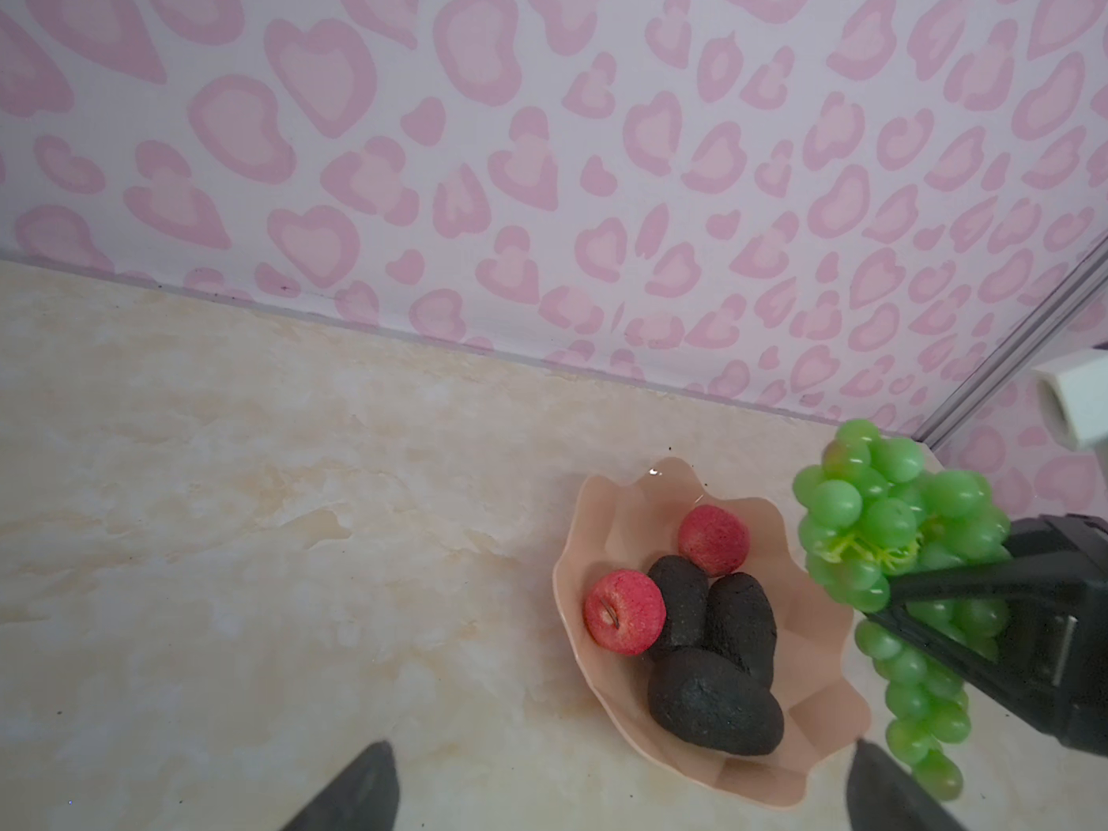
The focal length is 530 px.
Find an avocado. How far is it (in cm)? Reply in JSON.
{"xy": [709, 702], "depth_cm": 32.9}
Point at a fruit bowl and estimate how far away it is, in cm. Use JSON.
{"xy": [624, 527], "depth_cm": 43.4}
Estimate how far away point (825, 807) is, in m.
0.39
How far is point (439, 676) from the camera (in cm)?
33.8
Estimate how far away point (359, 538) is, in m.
0.38
